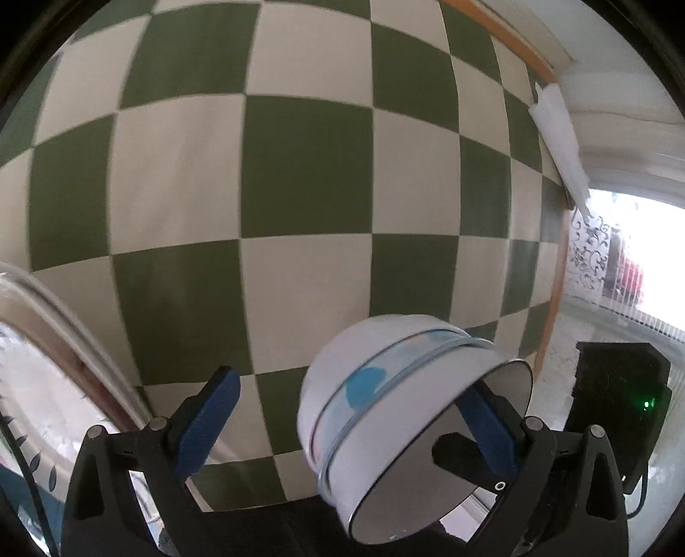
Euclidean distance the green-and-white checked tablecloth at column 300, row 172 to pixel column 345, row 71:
0.072 m.
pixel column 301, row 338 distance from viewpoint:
0.152 m.
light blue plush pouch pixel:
Not in this picture.
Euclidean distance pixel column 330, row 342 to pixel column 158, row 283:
0.106 m.
